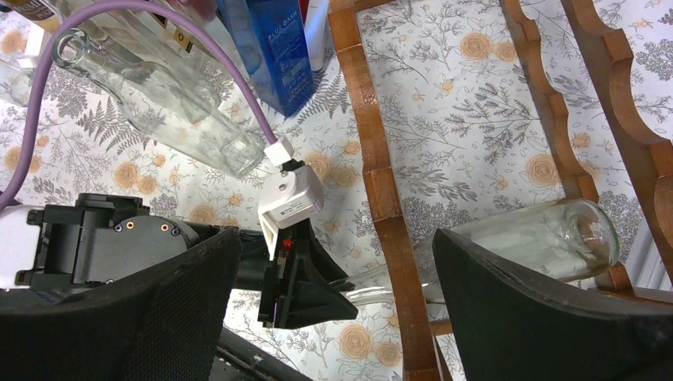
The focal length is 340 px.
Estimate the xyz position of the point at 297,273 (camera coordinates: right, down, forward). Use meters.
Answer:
(-0.037, 0.069, 0.301)

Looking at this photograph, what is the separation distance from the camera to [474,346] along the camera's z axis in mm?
106

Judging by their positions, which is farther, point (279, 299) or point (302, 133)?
point (302, 133)

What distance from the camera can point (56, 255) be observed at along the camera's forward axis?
0.822 ft

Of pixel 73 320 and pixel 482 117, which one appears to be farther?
pixel 482 117

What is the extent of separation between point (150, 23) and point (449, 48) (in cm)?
36.0

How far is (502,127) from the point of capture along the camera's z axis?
1.393 feet

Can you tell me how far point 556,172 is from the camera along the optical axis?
0.404m

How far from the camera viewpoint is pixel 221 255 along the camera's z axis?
0.127 m

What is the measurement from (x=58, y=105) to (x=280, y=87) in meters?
0.421

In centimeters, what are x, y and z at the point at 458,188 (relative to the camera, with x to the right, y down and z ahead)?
(14.5, -0.7, 42.1)

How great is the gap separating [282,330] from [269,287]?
0.503 feet

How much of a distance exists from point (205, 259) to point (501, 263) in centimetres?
9.2

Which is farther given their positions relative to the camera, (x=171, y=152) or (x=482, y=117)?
(x=171, y=152)

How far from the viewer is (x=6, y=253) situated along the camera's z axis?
0.814 ft

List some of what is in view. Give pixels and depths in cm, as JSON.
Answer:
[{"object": "rails", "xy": [381, 182], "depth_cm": 17.5}]

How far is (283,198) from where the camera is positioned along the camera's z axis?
0.847ft

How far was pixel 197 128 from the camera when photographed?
1.102 ft
